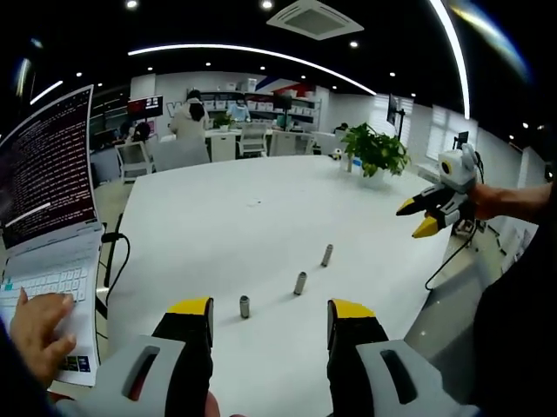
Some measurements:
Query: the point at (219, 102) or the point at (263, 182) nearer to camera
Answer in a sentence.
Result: Of the point at (219, 102) and the point at (263, 182), the one in front from the camera's view is the point at (263, 182).
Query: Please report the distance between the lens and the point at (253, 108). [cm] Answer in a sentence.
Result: The point at (253, 108) appears at a camera distance of 501.4 cm.
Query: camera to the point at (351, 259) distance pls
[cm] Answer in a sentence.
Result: Seen from the camera, the point at (351, 259) lies at a depth of 42.2 cm.
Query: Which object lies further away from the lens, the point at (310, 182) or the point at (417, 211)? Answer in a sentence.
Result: From the camera's viewpoint, the farther of the point at (310, 182) and the point at (417, 211) is the point at (310, 182).
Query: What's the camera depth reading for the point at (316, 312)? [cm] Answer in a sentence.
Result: The camera sees the point at (316, 312) at a depth of 29.5 cm.
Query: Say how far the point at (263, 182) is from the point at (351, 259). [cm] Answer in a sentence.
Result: distance from the point at (263, 182) to the point at (351, 259) is roughly 54.3 cm
